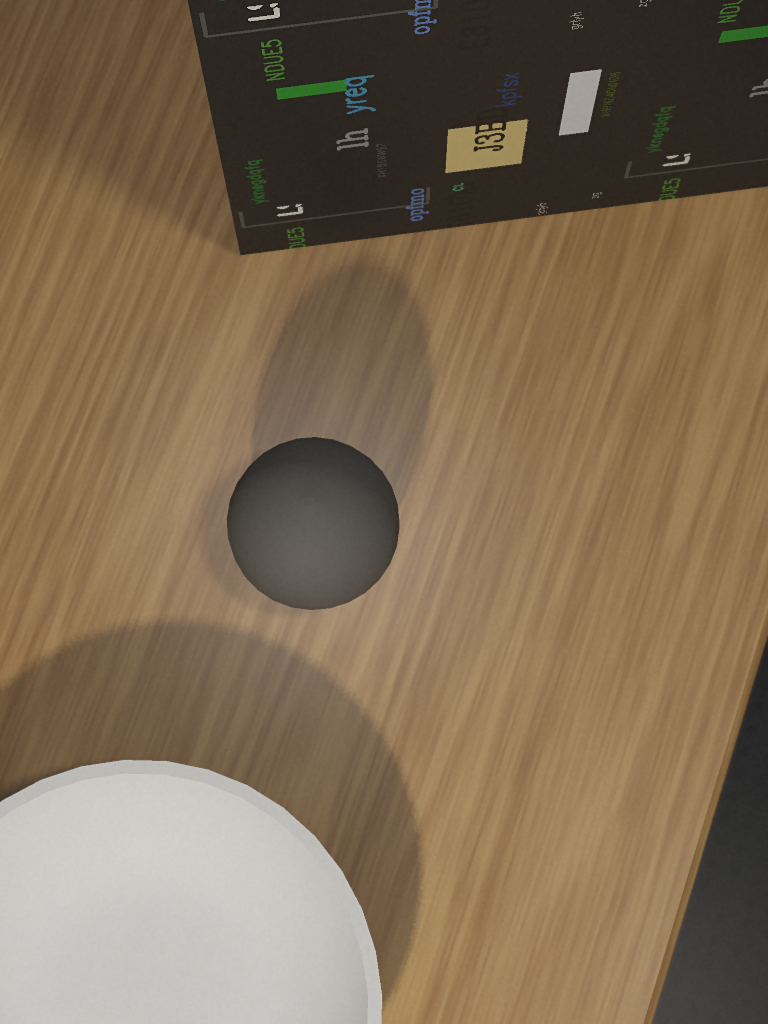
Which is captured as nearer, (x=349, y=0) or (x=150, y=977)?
(x=349, y=0)

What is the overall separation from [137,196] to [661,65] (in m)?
0.143

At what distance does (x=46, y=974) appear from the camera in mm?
429

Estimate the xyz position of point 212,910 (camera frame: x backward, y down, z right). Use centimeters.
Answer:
(-43.3, 9.1, -3.9)

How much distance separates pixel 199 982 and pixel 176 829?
35mm

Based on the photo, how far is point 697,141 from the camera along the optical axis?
0.447 meters

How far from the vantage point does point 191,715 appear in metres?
0.448

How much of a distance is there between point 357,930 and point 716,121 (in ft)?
0.656

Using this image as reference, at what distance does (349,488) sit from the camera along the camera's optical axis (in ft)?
1.386

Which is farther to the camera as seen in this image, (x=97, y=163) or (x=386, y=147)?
(x=97, y=163)

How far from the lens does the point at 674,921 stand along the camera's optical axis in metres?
0.435

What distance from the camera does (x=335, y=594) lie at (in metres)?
0.428

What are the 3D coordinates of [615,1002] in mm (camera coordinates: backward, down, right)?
(-431, 111, 52)

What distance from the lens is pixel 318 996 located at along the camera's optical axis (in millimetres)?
421

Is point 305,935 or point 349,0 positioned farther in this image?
point 305,935

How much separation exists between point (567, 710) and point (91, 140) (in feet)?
0.616

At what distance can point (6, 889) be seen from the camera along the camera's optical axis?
0.426 meters
